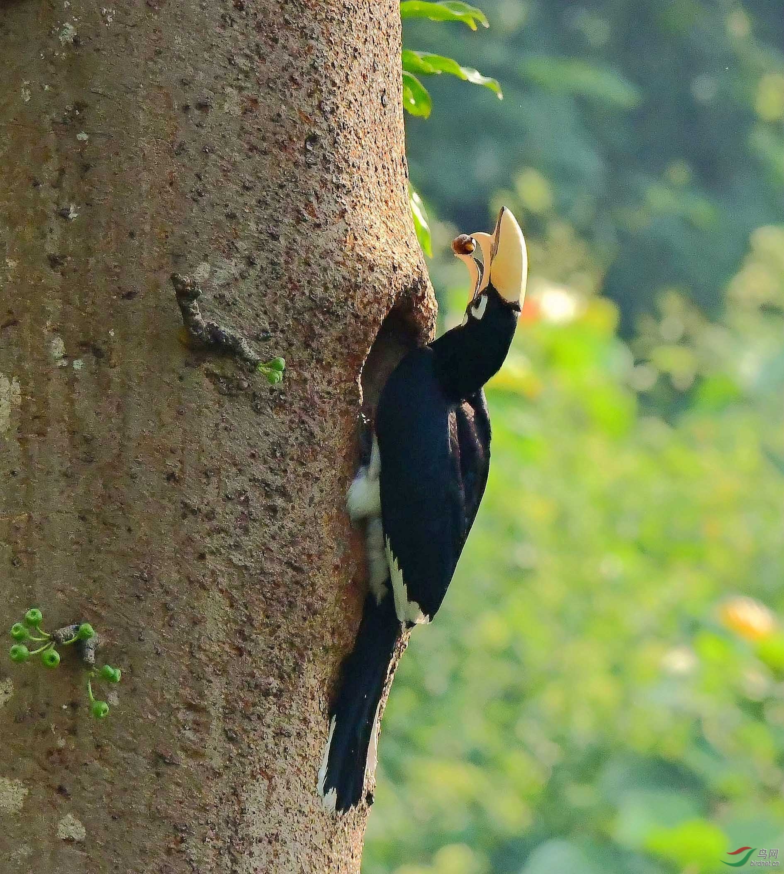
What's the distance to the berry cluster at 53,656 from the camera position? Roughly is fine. Somewhere near 181 centimetres.
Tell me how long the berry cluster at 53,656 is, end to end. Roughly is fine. Best guess, 12 centimetres.
